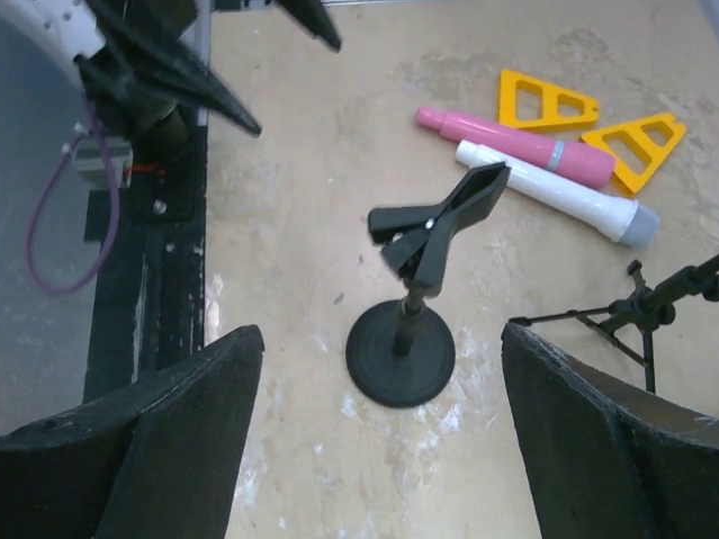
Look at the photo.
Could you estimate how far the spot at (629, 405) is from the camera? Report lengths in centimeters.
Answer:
8.1cm
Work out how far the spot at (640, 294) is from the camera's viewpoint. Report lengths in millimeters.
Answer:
414mm
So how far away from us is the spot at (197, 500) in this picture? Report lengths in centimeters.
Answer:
9.9cm
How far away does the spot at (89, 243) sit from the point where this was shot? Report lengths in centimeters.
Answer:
54.0cm
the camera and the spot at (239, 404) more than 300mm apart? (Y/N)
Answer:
N
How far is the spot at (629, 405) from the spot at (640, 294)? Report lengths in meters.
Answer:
0.388m
